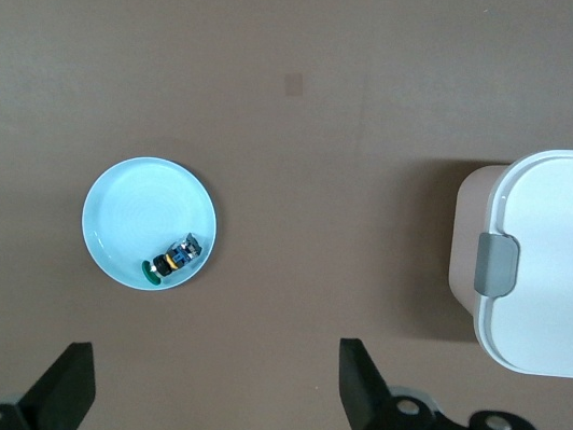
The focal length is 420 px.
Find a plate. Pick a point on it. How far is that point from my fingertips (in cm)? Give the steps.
Where the fingertips would meet: pixel (219, 349), depth ~ 16.4 cm
Plate: pixel (145, 203), depth ~ 57.9 cm
Ahead = object depth - fingertip depth = 57.9 - 16.4 = 41.5 cm
Right of the fingertips ~ -12.8 cm
Down from the fingertips ~ -4.6 cm
Total distance = sqrt(ahead**2 + right**2 + down**2) = sqrt(41.5**2 + (-12.8)**2 + (-4.6)**2) = 43.7 cm
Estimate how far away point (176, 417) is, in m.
0.62
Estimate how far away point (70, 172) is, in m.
0.58
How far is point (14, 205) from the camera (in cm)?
58.9
